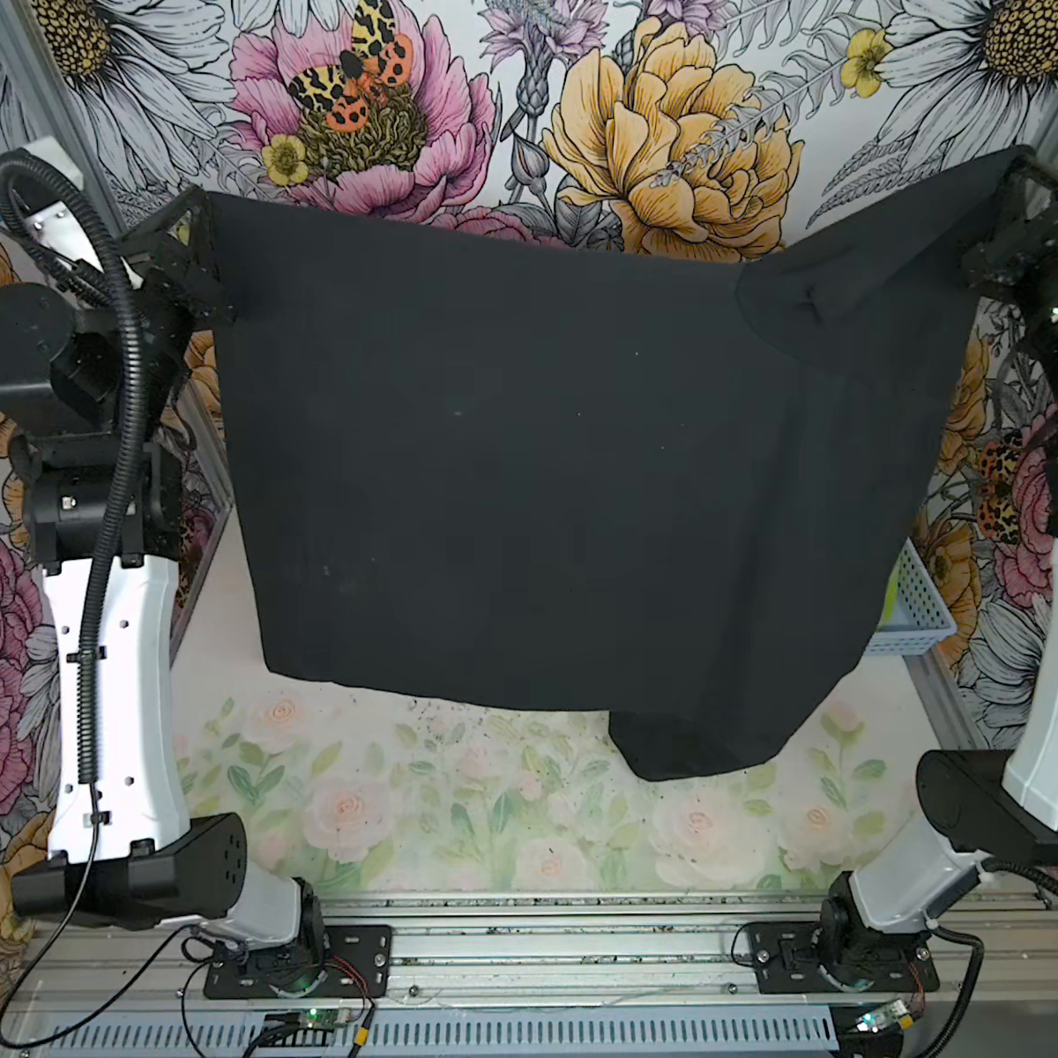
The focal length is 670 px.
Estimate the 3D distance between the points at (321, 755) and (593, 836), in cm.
38.1
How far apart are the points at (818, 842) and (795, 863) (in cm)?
4.4
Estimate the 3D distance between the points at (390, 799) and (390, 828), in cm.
3.7
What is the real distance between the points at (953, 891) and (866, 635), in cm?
22.1
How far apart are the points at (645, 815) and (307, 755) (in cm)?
46.0
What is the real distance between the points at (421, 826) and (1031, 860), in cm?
64.3
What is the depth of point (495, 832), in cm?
85.0
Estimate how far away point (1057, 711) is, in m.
0.424
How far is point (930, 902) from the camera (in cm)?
58.9
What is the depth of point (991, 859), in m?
0.452
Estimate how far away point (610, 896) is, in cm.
81.7
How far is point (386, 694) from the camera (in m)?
0.763
